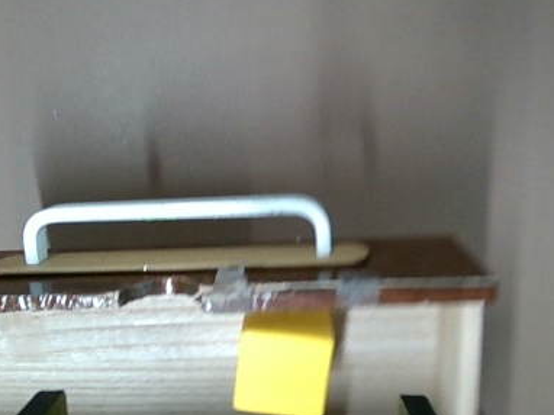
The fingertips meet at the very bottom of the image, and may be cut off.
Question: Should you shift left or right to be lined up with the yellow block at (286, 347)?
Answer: My answer: right.

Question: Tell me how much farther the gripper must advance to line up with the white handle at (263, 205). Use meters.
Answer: 0.137 meters or so.

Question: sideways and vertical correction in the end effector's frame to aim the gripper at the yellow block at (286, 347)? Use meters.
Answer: Move the gripper 0.018 meters to the right and 0.033 meters down.

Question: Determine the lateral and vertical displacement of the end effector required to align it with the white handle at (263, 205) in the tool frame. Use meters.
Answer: The in-plane displacement from the gripper axis to the white handle at (263, 205) amounts to 0.006 meters to the right and 0.043 meters up.

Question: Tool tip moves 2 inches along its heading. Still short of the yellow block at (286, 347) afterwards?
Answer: Yep

